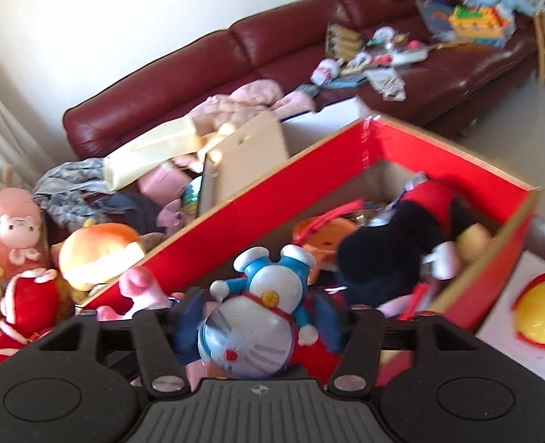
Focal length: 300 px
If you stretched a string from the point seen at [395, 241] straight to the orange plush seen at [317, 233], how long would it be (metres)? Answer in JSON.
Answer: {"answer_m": 0.146}
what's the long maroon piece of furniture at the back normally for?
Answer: Sitting or lounging on.
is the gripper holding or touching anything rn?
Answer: It looks like it has a small white and blue toy between its fingers, though actual contact is hard to confirm from this view.
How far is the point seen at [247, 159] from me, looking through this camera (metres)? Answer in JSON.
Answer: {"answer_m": 0.777}
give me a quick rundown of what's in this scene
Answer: A room with lots of soft toys and clutter, some of it piled in and around a big open box in the middle. Behind it is a long leather-look seat with more items on it, against a pale wall. Dark gripper parts show along the bottom edge.
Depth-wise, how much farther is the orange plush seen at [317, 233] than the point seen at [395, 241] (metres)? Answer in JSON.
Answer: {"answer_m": 0.135}
